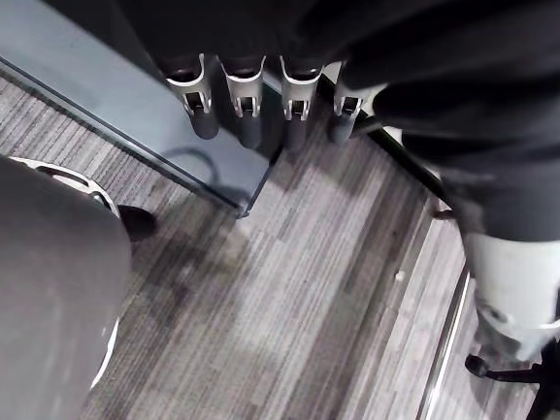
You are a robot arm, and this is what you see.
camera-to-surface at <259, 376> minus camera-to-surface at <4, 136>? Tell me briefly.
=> 0.147 m.
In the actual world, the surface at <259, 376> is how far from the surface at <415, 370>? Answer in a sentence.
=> The distance is about 0.467 m.
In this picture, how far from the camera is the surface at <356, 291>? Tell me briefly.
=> About 0.745 m.
